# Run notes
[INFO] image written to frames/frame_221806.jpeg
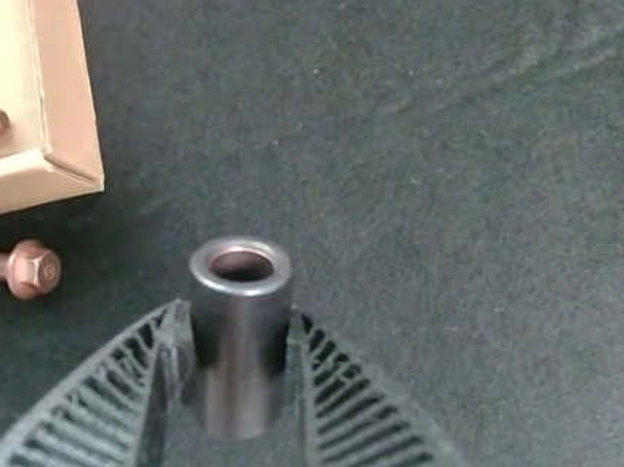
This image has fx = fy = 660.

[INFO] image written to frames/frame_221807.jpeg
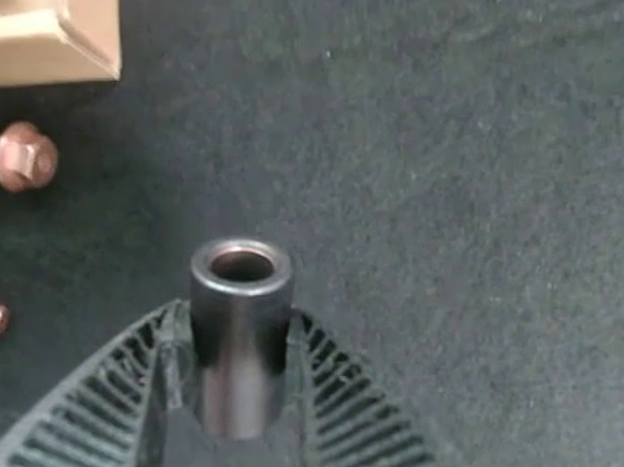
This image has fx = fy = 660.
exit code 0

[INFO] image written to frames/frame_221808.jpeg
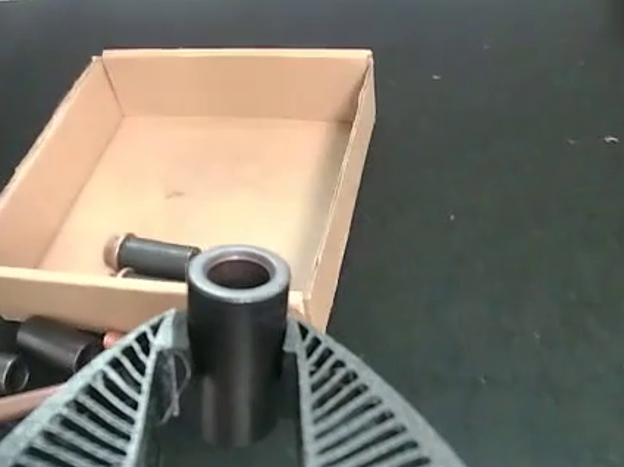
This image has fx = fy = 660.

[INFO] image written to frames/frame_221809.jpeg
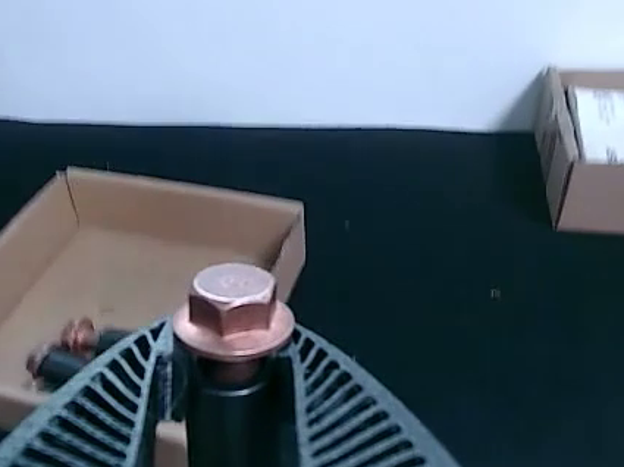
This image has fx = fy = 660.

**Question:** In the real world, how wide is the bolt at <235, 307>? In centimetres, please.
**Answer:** 1.6 centimetres.

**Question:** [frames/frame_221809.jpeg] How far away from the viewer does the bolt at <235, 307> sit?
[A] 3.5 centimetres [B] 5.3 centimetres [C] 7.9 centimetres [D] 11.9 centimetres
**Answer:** D

